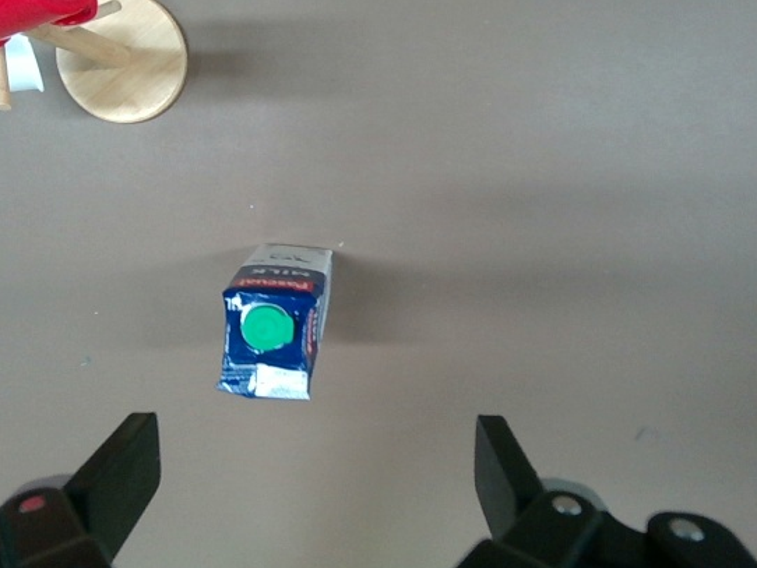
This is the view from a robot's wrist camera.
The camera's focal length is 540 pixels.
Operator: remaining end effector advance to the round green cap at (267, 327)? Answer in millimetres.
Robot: 210 mm more.
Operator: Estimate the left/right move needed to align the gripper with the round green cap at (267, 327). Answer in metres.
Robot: Should be 0.048 m left.
